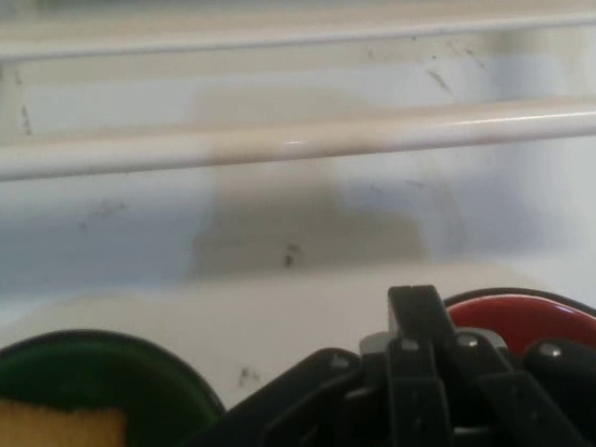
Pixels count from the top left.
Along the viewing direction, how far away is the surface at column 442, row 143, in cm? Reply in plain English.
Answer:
Around 28.2 cm.
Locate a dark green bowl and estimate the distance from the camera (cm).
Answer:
column 95, row 373, 30.2 cm
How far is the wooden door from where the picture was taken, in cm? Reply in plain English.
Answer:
I can't spot any wooden door.
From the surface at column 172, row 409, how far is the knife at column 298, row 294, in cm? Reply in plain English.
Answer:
I don't see any knife in this image.
